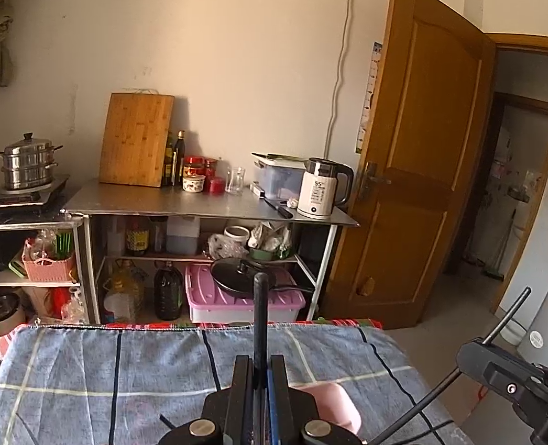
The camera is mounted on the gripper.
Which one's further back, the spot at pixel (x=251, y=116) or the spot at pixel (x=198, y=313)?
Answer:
spot at pixel (x=251, y=116)
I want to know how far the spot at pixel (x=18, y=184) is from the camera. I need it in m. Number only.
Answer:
1.01
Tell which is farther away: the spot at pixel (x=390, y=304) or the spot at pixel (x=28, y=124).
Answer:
spot at pixel (x=390, y=304)
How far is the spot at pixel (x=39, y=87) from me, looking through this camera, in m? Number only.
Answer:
1.18
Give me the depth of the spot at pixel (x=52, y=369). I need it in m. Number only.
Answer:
0.40
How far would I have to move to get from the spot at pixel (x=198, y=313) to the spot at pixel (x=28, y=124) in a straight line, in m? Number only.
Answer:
1.29
